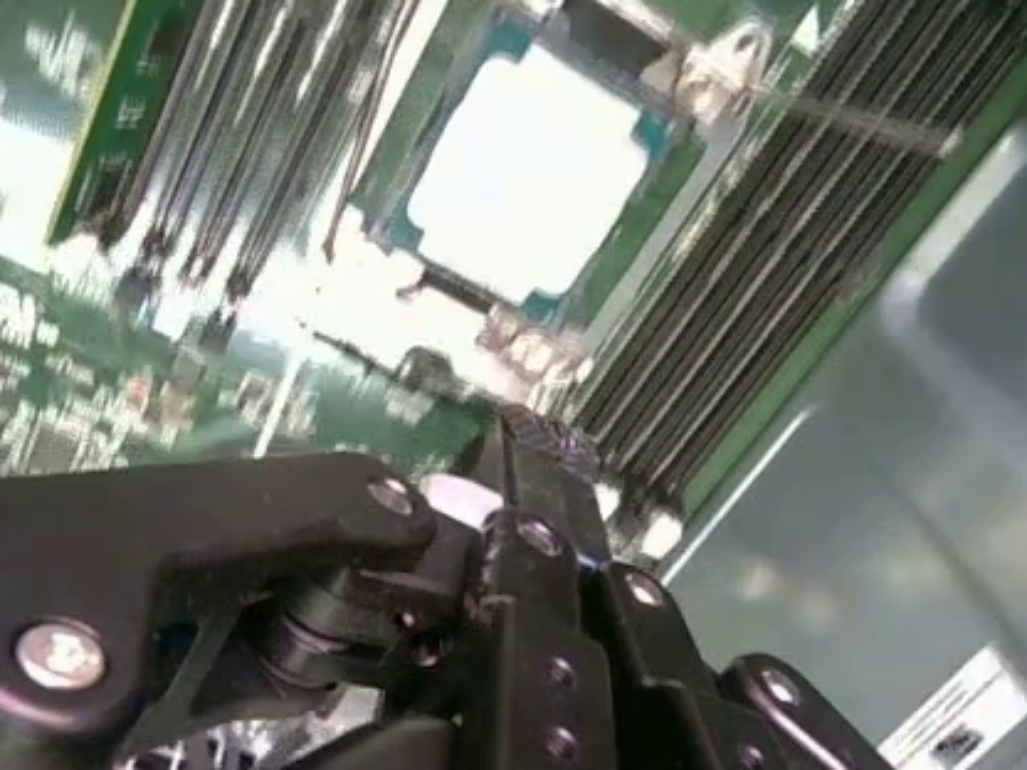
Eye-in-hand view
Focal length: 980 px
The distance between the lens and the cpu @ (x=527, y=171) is 0.216 m.
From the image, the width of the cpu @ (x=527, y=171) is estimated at 0.043 m.
